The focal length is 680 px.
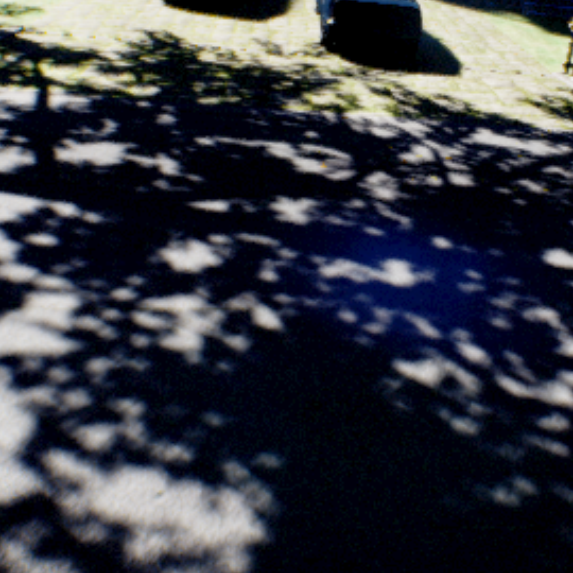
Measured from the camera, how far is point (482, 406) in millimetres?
4987

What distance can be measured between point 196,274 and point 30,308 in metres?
1.23

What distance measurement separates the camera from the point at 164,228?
272 inches

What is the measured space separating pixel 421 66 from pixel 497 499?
9.82 metres

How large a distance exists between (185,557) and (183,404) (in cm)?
110

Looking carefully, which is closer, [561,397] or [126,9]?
[561,397]

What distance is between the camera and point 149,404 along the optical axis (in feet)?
16.5

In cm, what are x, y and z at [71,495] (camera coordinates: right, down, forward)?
(-111, 108, 448)

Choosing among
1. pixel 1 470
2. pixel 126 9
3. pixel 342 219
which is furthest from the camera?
pixel 126 9

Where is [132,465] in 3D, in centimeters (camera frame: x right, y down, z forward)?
(-83, 98, 463)

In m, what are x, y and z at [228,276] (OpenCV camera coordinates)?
(-0.46, -0.13, 6.27)

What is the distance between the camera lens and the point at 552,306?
5983 millimetres

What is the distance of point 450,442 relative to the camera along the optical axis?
4726mm

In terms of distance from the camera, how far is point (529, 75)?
12.5 meters

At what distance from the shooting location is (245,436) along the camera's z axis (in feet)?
15.8

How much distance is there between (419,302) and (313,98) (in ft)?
17.1

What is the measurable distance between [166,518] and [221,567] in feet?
1.45

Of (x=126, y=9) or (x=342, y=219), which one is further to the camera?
(x=126, y=9)

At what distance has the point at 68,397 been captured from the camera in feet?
16.7

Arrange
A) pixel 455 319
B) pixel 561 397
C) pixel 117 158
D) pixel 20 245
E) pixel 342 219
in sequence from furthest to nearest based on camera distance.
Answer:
pixel 117 158 → pixel 342 219 → pixel 20 245 → pixel 455 319 → pixel 561 397

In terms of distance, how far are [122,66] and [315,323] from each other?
6.89m

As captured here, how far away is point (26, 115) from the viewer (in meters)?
9.07
